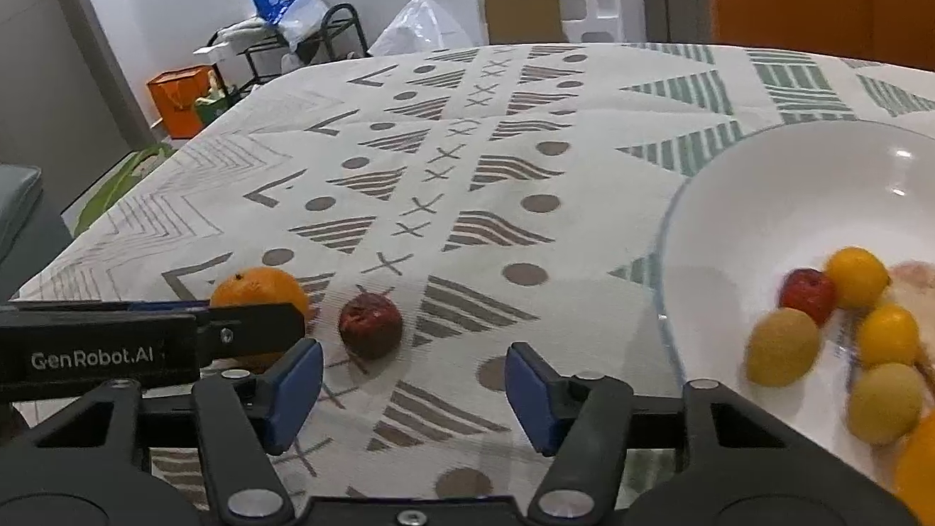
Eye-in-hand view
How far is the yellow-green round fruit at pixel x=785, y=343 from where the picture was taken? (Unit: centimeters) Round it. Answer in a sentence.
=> The yellow-green round fruit at pixel x=785, y=343 lies at roughly 13cm from the camera.
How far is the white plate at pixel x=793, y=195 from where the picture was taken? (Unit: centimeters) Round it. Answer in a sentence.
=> The white plate at pixel x=793, y=195 lies at roughly 18cm from the camera.
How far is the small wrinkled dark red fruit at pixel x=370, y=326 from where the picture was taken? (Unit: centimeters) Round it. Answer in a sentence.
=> The small wrinkled dark red fruit at pixel x=370, y=326 lies at roughly 20cm from the camera.
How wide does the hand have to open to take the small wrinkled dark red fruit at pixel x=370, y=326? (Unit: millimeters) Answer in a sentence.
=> To fit around the small wrinkled dark red fruit at pixel x=370, y=326, the fingers should spread 25mm.
